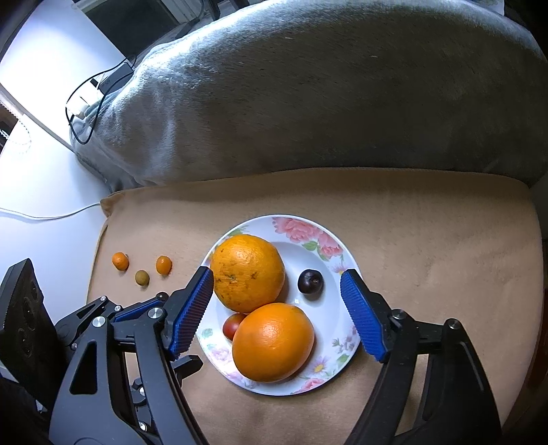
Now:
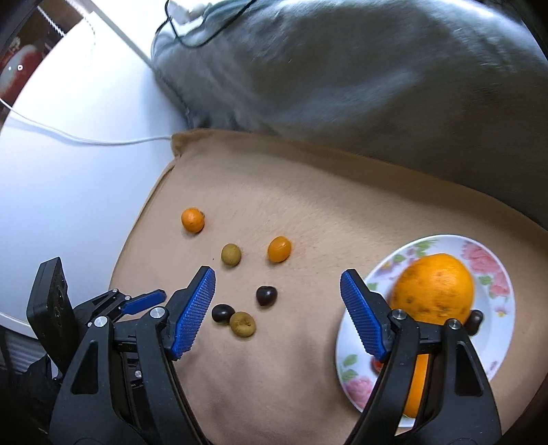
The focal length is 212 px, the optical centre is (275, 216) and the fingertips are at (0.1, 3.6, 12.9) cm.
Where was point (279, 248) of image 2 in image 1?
[161, 264]
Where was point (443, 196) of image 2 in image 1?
[264, 187]
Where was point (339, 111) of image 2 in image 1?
[163, 159]
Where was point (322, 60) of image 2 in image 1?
[141, 132]
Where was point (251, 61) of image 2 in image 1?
[112, 145]
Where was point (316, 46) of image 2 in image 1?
[135, 126]
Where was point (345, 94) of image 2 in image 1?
[160, 147]
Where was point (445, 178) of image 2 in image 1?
[257, 172]
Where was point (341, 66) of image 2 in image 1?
[149, 132]
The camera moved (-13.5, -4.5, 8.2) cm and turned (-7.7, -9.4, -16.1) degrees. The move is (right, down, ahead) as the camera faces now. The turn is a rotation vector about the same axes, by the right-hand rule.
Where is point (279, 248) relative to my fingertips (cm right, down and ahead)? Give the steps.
Same point in image 1: (161, 264)
Lens distortion: too large to triangulate
Depth by eye ≈ 22.0 cm
Right of the camera = (x - centre x) · depth / focal length = (279 - 275) · 22.0 / 212 = 0.4 cm
Down from the camera = (y - centre y) · depth / focal length = (248 - 216) · 22.0 / 212 = 3.3 cm
Offset = (right, down, depth) - fingertips = (0.4, 3.3, 22.0) - (0.1, 3.6, 12.9) = (0.3, -0.3, 9.1) cm
Is that point where the fingertips would close? no
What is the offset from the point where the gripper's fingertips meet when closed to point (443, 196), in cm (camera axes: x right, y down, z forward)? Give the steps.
Same point in image 1: (264, 187)
Lens distortion: too large to triangulate
Depth by eye ≈ 17.1 cm
Right of the camera ≈ 17.9 cm
Down from the camera ≈ -2.1 cm
Offset = (right, down, depth) - fingertips = (17.9, -2.1, 17.1) - (0.1, 3.6, 12.9) = (17.8, -5.7, 4.2) cm
Is that point where the fingertips would close? no
